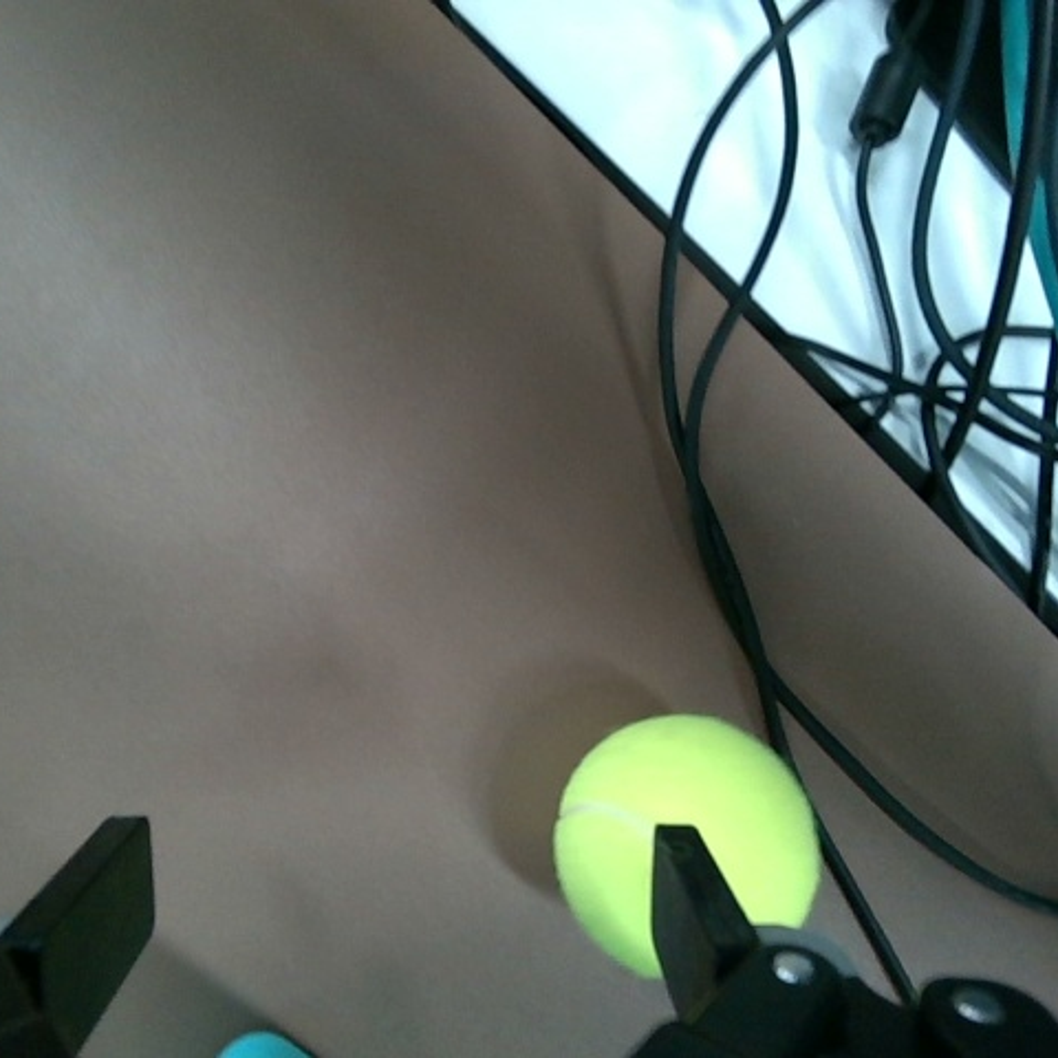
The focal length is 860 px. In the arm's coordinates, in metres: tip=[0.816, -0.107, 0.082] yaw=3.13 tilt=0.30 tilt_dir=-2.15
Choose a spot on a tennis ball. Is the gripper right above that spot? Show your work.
Tennis ball: at (693, 772)
Going straight down, the gripper lands at: (379, 777)
Gap right in the picture ≈ 0.071 m
Gap up in the picture ≈ 0.007 m
Picture right, in the arm's axes = (cos(yaw), sin(yaw)) = (cos(3.13), sin(3.13)) = (-1.000, 0.012)
Picture up, in the arm's axes = (-sin(yaw), cos(yaw)) = (-0.012, -1.000)
Move = gap right × picture right + gap up × picture up = 0.071 × (-1.000, 0.012) + 0.007 × (-0.012, -1.000) = (-0.071, -0.006) m
Target = tip + move = (0.816, -0.107) + (-0.071, -0.006) = (0.745, -0.113) m
Length of the move = √((-0.071)² + (-0.006)²) = 0.071 m
Lined up (within 0.02 m)? 0.071 ≥ 0.02, so no
